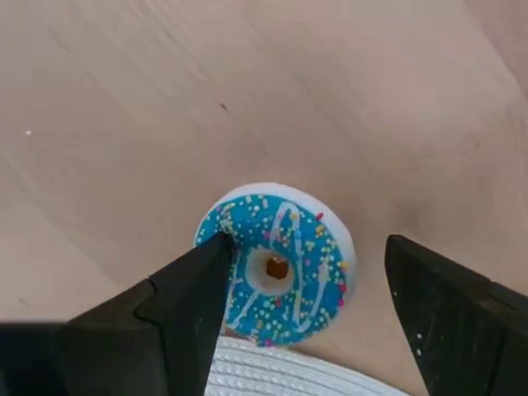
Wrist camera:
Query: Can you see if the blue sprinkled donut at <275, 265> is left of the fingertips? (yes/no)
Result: Yes.
